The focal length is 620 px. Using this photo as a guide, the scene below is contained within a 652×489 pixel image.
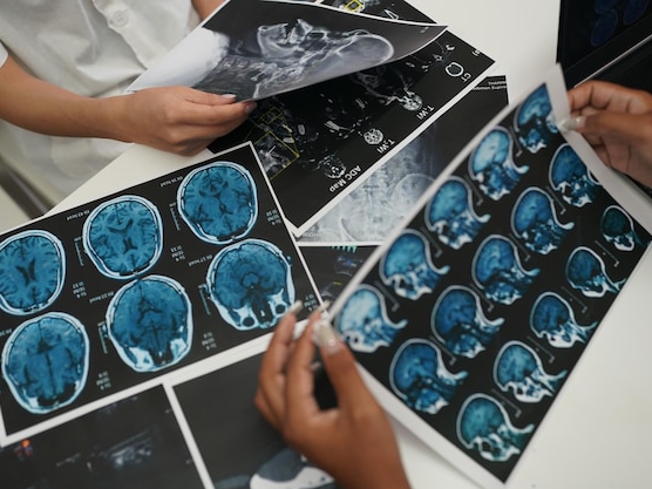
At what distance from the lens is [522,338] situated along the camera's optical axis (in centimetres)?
61

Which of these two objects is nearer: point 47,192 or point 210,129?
point 210,129

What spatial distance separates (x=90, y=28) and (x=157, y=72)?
0.48 ft

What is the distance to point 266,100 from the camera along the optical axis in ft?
2.65

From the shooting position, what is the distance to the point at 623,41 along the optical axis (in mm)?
774

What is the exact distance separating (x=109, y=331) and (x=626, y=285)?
562mm

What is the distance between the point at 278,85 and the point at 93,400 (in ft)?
1.33

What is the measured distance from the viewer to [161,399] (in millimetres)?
627

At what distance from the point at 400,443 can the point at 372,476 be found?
0.34 feet

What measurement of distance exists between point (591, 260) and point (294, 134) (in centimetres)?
38

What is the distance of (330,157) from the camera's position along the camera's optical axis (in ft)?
2.49

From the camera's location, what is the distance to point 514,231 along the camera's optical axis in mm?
609

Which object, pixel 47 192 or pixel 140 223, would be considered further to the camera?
pixel 47 192

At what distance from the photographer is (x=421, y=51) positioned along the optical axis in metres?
0.84

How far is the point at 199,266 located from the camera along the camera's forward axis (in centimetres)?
69

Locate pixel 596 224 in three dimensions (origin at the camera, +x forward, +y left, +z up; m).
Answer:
(0.67, -0.29, 0.02)

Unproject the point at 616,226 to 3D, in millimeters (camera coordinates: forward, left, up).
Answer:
(680, -321, 19)

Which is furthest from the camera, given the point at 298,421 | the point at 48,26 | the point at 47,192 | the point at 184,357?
the point at 47,192

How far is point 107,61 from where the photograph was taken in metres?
0.90

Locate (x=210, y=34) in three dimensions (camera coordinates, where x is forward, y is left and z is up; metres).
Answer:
(0.81, 0.15, 0.28)

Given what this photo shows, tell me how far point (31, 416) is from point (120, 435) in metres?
0.09

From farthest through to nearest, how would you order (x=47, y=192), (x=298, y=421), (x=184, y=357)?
(x=47, y=192)
(x=184, y=357)
(x=298, y=421)

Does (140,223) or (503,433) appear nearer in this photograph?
(503,433)
